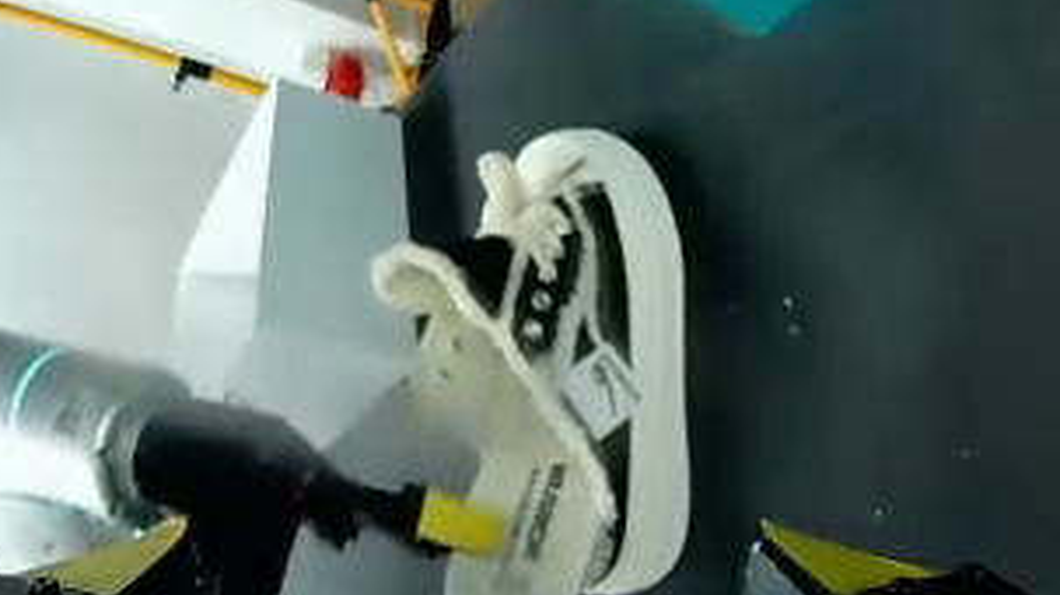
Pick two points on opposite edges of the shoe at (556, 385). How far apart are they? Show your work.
Real size ~ 13.5 cm
Edges: (423, 415), (679, 358)
Apparent size = sqrt((679 - 423)**2 + (415 - 358)**2) = 262 px
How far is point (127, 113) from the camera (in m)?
1.929
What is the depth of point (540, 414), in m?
0.335
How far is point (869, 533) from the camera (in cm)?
25.2
